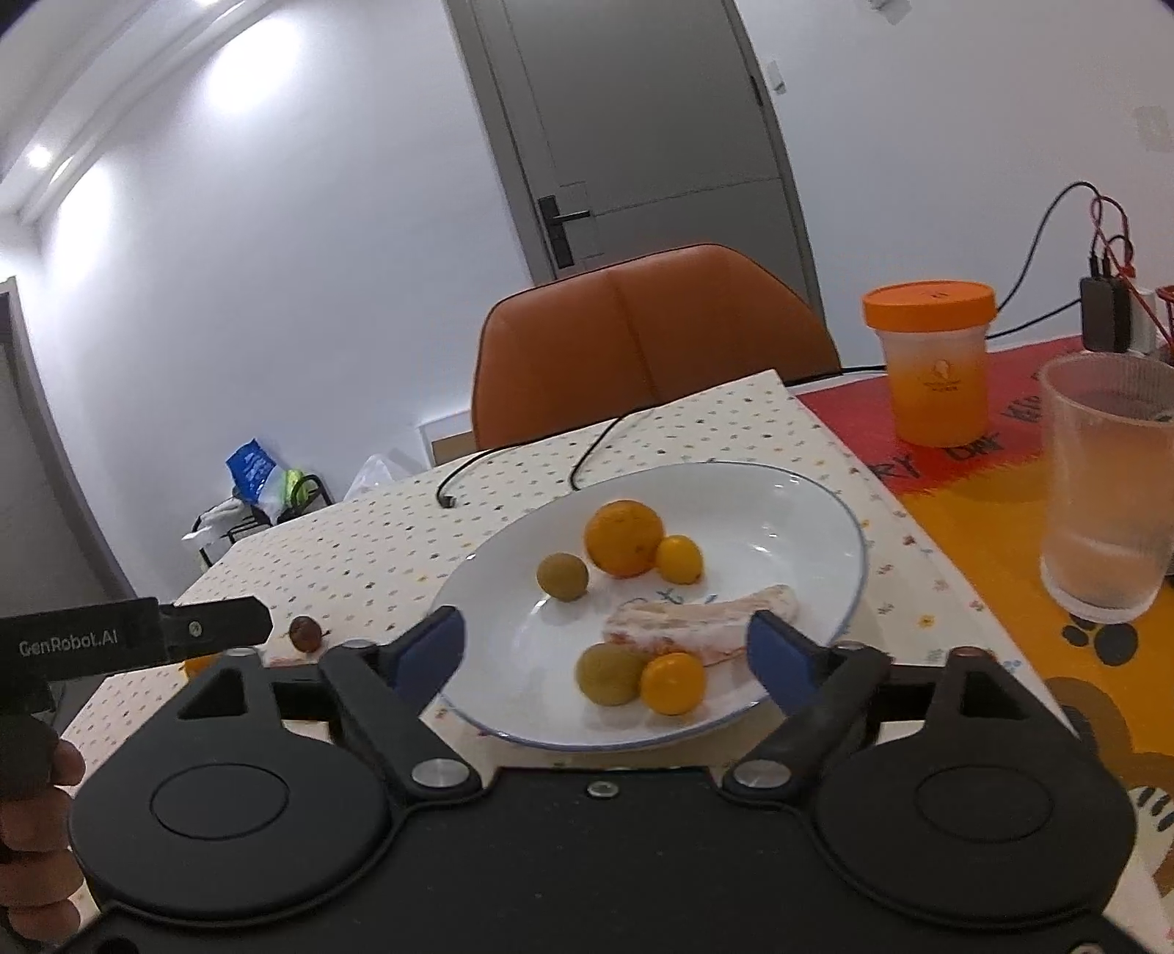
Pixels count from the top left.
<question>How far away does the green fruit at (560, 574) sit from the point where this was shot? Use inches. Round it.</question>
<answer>Around 11in</answer>
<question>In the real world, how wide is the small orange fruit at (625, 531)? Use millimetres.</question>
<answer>Around 39mm</answer>
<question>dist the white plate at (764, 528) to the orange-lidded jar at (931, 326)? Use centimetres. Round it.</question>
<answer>Around 18cm</answer>
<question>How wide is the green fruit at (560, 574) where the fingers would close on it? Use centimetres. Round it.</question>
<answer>Around 3cm</answer>
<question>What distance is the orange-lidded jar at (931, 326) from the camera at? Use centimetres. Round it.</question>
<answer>Around 29cm</answer>
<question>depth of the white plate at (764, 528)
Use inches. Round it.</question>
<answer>Around 11in</answer>
